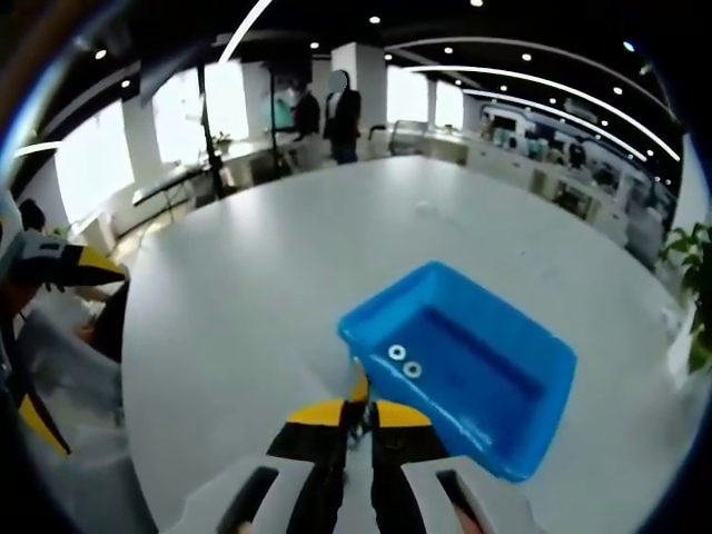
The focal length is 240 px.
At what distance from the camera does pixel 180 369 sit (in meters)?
0.178

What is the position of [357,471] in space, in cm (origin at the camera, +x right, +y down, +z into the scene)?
(-0.1, 13.1, 12.6)

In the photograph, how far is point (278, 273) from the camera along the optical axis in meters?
0.296

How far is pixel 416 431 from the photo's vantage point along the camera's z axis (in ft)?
0.234

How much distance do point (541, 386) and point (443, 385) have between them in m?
0.100

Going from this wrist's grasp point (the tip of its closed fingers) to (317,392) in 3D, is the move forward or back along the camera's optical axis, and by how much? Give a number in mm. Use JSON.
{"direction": "forward", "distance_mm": 50}

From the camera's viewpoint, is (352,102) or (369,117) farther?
(369,117)

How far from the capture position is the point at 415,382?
17.9 centimetres

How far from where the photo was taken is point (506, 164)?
1735 millimetres

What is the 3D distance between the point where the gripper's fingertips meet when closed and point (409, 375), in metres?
0.069

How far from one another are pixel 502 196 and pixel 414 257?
1.594 feet

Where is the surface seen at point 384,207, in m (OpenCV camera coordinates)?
(0.052, -0.153, 0.455)

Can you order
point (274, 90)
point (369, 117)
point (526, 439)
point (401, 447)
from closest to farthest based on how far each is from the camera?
point (401, 447) → point (526, 439) → point (274, 90) → point (369, 117)

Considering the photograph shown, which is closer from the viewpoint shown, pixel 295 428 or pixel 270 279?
pixel 295 428

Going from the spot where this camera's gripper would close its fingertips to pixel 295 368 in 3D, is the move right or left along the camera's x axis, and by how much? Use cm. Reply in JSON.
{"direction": "left", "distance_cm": 6.0}

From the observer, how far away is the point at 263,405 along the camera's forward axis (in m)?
0.163

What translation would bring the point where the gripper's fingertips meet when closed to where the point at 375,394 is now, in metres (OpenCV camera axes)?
(0.009, 0.026, 0.046)

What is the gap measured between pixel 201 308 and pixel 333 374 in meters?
0.189

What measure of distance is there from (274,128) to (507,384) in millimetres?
1871

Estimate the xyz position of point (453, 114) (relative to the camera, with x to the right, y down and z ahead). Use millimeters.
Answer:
(2251, -4034, 4193)

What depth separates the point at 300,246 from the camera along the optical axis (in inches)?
13.56

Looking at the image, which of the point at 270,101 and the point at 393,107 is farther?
the point at 393,107

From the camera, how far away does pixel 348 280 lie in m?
0.282

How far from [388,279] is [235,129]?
4.115 metres

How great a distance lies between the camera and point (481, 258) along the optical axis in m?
0.319

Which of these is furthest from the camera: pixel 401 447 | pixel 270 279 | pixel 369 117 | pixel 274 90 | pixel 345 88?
pixel 369 117

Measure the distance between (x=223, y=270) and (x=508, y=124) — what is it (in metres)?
4.854
